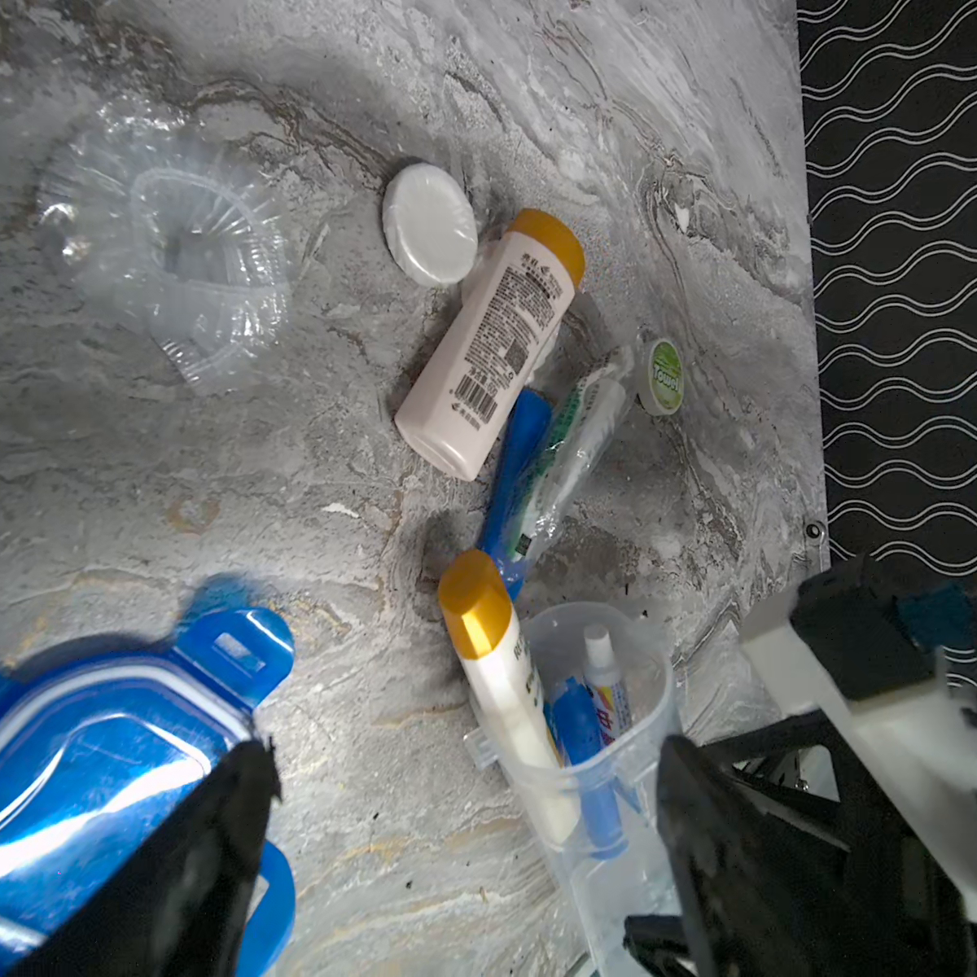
Along the gripper's pointing direction, how far is the fingertip plane from the lid located at (426, 212)? Answer in inches.
7.1 in
Is the fingertip distance to the bottle located at (453, 412) shorter than 3 in?
No
In the wrist-mounted camera's picture, how far above or below the tool's aim does the lid located at (426, 212) appear? Answer in inches.
2.9 in up
Before grasping the lid located at (426, 212), does the gripper need to go left?
Yes
